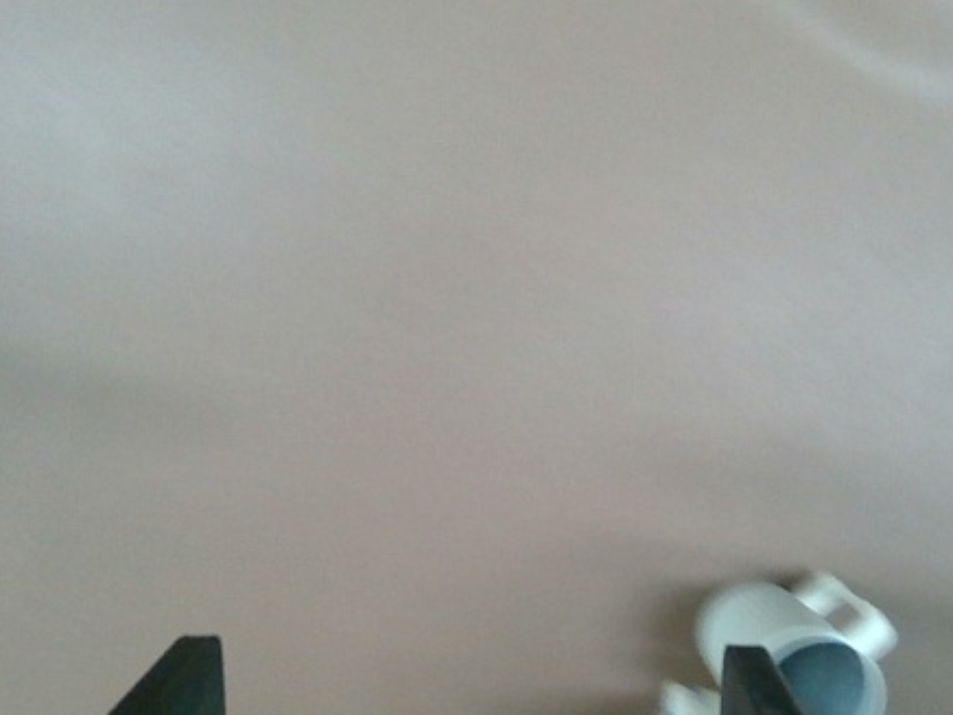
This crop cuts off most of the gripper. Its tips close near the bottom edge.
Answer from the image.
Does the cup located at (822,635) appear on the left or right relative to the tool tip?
The cup located at (822,635)? right.
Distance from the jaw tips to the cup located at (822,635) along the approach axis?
0.327 m from the fingertips.
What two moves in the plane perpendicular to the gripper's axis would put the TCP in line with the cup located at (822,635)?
Go 0.185 m to the right and 0.124 m down.
